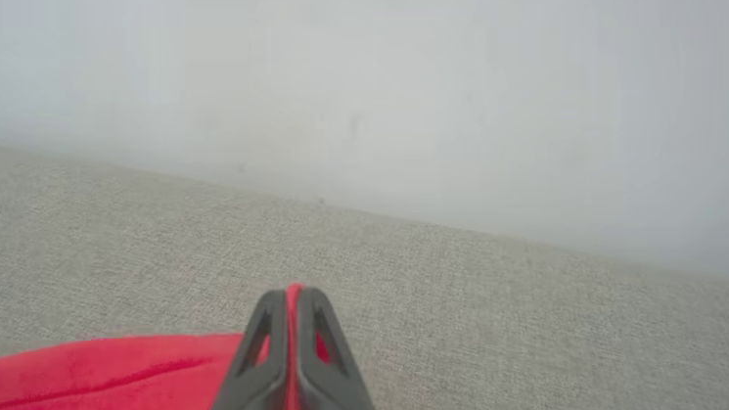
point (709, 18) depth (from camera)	366 mm.
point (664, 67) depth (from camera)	385 mm.
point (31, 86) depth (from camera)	517 mm.
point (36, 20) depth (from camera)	479 mm.
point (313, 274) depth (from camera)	268 mm.
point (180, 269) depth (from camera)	269 mm.
